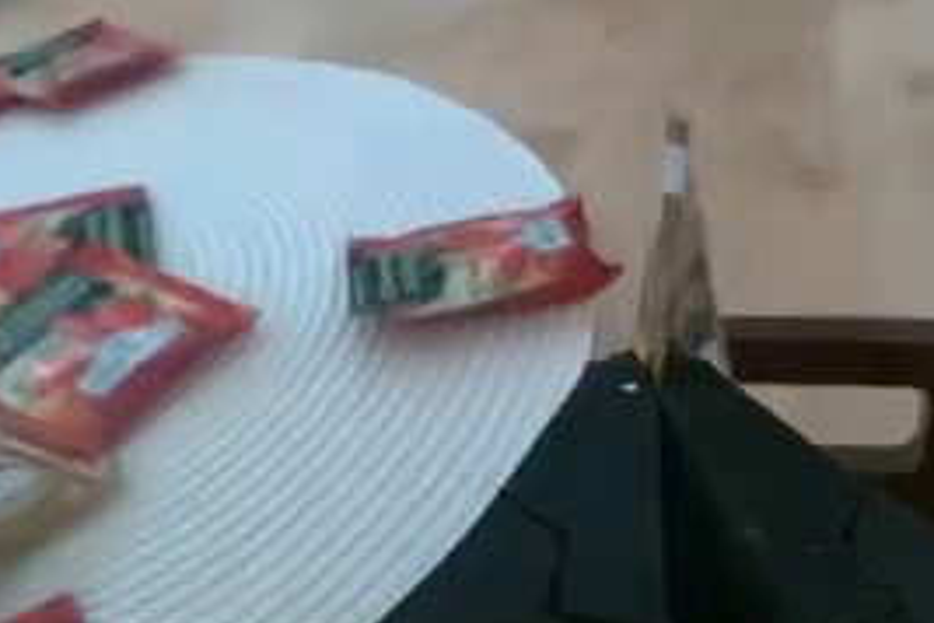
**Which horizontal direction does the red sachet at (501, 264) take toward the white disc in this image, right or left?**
left

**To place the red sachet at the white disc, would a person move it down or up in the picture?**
down

